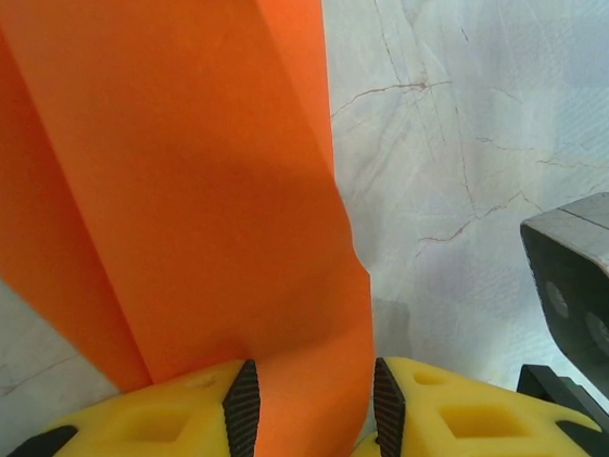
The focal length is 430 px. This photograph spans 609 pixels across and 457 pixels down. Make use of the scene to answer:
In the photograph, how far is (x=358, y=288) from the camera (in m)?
0.112

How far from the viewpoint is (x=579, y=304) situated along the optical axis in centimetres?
10.2

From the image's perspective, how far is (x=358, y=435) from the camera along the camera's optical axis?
129 mm

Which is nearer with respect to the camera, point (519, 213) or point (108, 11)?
point (108, 11)

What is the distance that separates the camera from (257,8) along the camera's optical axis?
75mm

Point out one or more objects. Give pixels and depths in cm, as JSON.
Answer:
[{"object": "paper", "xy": [186, 173], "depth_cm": 7.4}]

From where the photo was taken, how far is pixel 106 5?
0.060m

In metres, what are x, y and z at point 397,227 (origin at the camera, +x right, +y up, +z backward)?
(0.026, 0.000, -0.119)

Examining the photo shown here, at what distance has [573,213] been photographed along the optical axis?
107 mm

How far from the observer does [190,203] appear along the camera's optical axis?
76mm

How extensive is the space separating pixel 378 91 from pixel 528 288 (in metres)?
0.145

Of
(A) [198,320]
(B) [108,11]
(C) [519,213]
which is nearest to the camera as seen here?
(B) [108,11]

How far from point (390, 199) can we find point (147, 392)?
73 mm

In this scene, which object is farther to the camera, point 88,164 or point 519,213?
point 519,213

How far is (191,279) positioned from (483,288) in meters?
0.126

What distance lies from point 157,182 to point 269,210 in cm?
2.4

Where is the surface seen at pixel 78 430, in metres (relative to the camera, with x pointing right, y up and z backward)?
(-0.033, -0.029, -0.063)

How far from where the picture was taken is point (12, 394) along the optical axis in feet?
0.211
